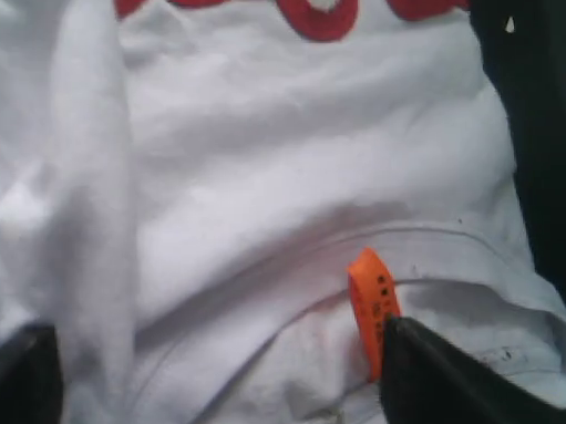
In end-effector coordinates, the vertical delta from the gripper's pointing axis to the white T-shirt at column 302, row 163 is 2.7 centimetres up.
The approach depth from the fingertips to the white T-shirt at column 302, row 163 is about 6.8 centimetres.
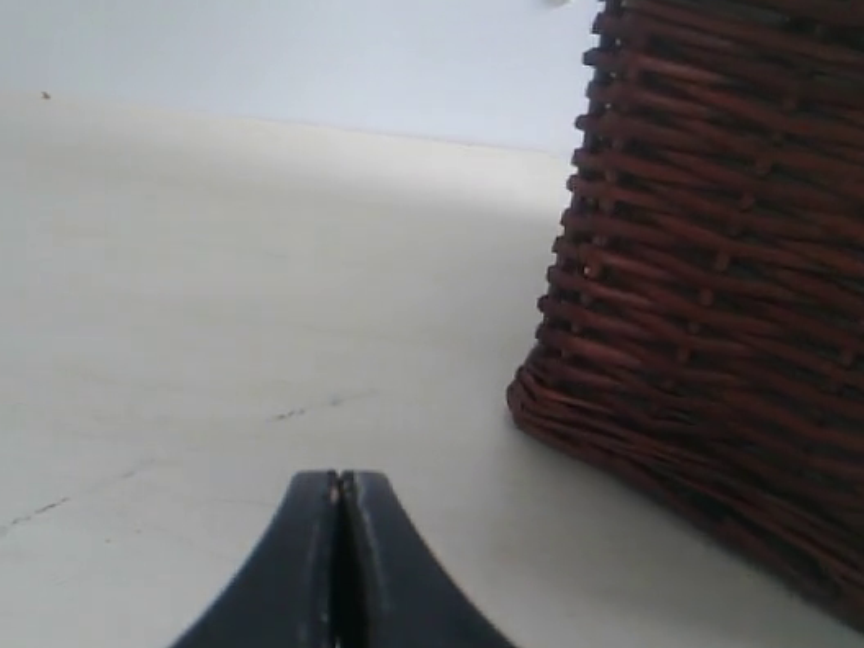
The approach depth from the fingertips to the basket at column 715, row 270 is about 14.8 centimetres.
